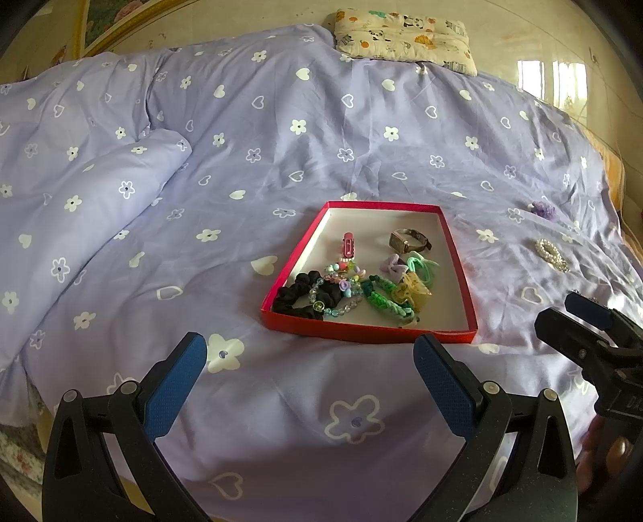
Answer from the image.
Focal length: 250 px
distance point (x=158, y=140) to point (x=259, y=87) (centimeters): 33
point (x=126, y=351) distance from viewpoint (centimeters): 21
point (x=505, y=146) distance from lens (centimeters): 48
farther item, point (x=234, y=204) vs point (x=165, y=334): point (x=234, y=204)
